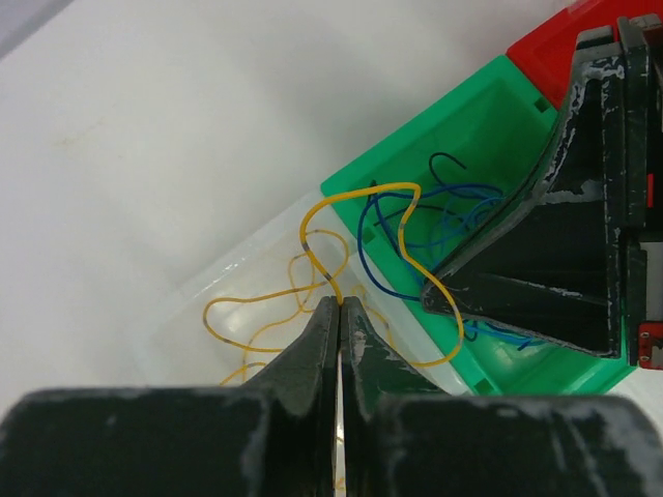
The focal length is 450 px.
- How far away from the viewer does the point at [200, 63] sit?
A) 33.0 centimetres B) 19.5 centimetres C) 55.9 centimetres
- A
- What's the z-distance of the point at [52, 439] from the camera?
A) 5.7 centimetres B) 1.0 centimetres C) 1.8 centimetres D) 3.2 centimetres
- D
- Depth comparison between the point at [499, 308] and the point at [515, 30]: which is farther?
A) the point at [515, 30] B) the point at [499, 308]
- A
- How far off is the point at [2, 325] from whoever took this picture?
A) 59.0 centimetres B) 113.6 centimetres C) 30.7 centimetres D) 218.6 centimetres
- C
